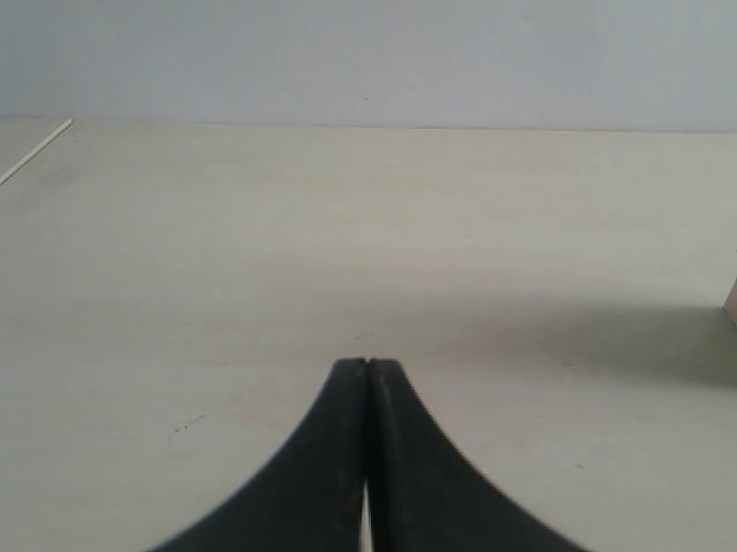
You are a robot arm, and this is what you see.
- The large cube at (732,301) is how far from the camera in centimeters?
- 40 cm.
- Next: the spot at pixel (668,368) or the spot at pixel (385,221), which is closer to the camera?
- The spot at pixel (668,368).
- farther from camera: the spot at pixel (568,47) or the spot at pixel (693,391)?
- The spot at pixel (568,47).
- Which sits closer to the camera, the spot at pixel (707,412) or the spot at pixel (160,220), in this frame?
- The spot at pixel (707,412).
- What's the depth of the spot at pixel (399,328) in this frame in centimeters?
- 39 cm.
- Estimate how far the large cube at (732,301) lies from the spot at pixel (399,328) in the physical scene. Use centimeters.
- 23 cm.
